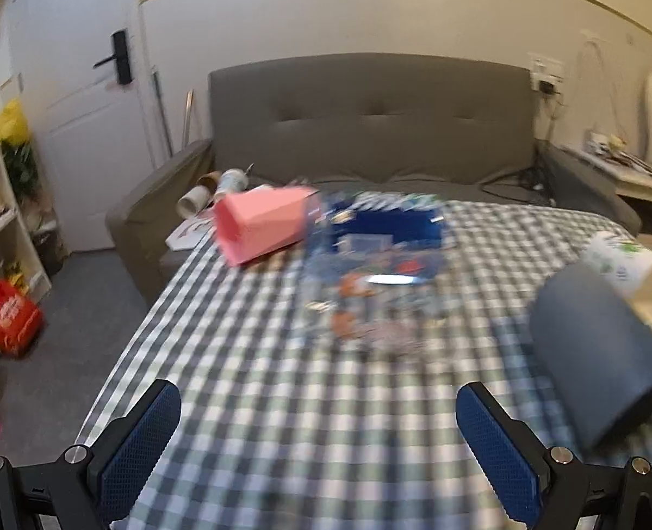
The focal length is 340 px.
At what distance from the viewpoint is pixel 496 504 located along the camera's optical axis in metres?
0.115

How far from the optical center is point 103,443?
2.41 inches

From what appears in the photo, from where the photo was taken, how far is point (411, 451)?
0.489 ft

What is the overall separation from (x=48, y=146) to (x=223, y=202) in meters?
1.758

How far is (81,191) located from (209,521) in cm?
182.0

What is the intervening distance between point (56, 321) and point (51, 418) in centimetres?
55.7

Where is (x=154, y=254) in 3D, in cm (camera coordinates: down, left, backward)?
(-3.4, 46.0, -81.9)

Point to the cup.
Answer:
(626, 264)

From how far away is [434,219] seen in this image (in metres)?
0.242

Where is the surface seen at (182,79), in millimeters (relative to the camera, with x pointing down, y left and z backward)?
(-746, 559, -1095)

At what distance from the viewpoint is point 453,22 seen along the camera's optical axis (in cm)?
92.2

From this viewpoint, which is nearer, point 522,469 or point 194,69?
point 522,469

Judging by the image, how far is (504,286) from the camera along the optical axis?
26.1 centimetres

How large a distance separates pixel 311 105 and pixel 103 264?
4.186 feet

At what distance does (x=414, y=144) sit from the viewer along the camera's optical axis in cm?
105.8

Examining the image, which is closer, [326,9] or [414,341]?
[414,341]

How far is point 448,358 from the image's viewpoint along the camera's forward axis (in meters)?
0.202

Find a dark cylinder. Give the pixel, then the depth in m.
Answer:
(602, 357), 0.122 m

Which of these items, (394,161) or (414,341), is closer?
(414,341)
